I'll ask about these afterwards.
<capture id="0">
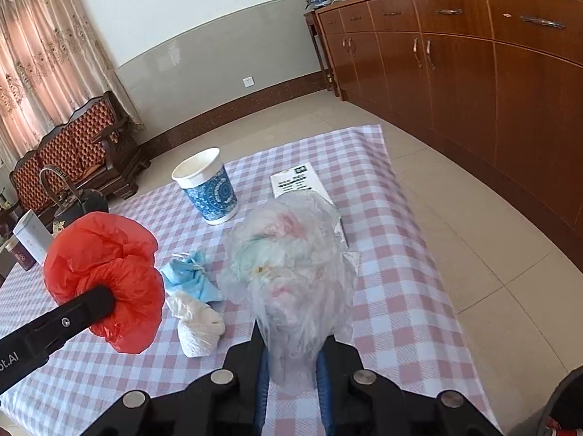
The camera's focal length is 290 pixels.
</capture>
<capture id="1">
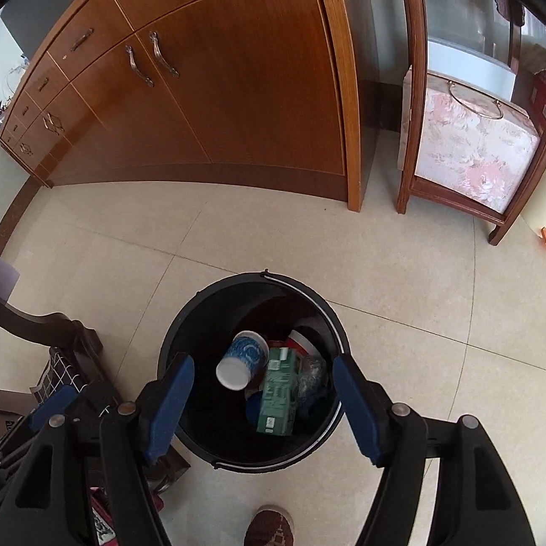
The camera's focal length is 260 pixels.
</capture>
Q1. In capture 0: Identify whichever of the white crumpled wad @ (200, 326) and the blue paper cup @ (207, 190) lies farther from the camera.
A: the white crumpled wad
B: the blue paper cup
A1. B

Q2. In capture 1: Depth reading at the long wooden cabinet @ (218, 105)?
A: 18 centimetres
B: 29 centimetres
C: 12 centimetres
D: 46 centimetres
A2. D

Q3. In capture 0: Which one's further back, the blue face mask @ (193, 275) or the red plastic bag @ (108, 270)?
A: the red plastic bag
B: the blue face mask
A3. B

